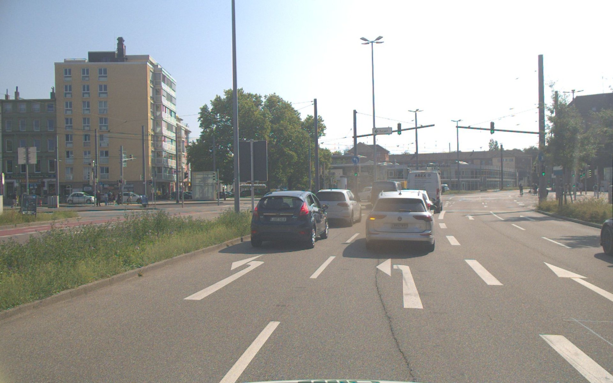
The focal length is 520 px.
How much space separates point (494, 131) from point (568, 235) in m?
22.7

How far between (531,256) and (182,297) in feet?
27.3

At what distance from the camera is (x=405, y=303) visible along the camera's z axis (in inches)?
273

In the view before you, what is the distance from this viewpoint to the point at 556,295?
24.8ft

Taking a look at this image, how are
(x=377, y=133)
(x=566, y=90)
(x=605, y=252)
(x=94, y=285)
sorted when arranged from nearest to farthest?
(x=94, y=285) < (x=605, y=252) < (x=566, y=90) < (x=377, y=133)

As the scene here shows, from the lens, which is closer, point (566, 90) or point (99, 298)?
point (99, 298)

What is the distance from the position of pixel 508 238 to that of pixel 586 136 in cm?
1648

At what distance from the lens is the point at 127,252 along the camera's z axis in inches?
396

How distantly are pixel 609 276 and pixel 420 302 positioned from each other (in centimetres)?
450

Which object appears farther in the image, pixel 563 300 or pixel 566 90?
pixel 566 90

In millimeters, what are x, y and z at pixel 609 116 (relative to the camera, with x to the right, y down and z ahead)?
(11344, -2634, 19646)

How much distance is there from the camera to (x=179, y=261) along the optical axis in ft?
34.7

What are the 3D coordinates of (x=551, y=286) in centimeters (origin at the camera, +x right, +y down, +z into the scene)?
(385, 150, 828)

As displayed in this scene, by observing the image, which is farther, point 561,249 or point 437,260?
point 561,249

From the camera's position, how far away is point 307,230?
505 inches

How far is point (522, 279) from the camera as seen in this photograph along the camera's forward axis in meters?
8.92

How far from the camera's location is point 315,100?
34650 millimetres

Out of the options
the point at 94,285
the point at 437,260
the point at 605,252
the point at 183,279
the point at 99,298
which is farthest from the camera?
the point at 605,252

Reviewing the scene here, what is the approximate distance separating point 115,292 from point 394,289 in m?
4.22

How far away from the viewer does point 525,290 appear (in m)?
7.95

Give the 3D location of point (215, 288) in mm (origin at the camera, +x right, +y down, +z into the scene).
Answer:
(-1489, 1479, 8005)

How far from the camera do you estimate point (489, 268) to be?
1008cm

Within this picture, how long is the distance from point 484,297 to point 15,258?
706 centimetres
